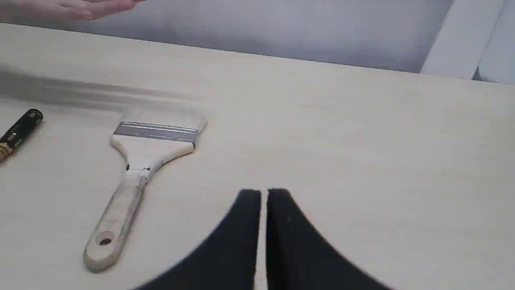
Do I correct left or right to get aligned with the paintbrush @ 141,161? left
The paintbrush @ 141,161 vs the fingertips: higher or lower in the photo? higher
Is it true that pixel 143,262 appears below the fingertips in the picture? yes
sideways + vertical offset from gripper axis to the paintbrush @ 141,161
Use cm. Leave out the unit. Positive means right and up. [-12.9, -9.8]
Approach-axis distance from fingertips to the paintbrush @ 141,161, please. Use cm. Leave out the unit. 24.6
